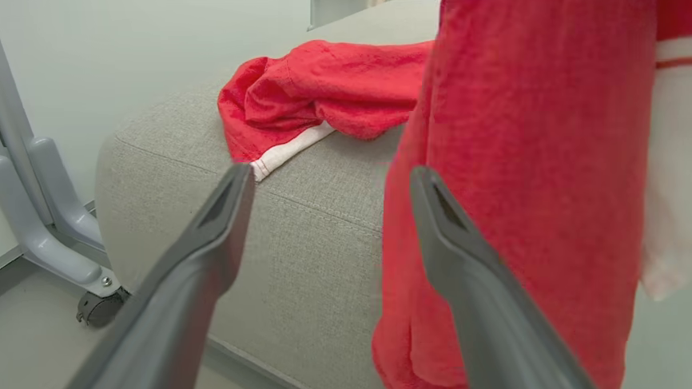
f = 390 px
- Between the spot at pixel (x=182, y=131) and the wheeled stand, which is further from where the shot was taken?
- the wheeled stand
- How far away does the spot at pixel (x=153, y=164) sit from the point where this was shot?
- about 409 millimetres
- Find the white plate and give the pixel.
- can't see any white plate
